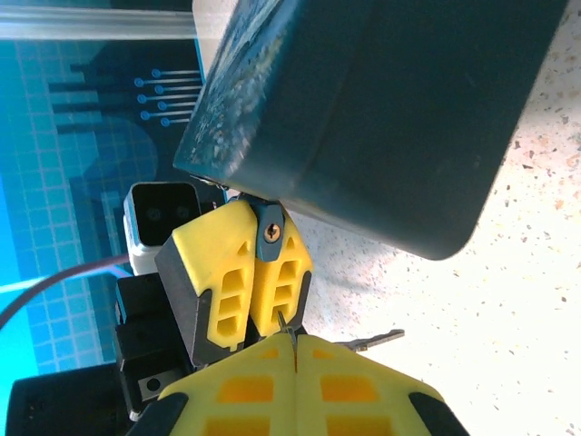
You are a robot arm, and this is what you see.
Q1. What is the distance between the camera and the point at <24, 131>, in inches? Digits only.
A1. 27.0

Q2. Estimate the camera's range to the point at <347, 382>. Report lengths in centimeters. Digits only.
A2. 7.0

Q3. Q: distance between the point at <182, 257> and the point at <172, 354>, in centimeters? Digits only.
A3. 5.8

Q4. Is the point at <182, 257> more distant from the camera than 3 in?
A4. yes

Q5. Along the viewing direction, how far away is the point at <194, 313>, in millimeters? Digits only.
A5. 143

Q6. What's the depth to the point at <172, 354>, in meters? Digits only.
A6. 0.173

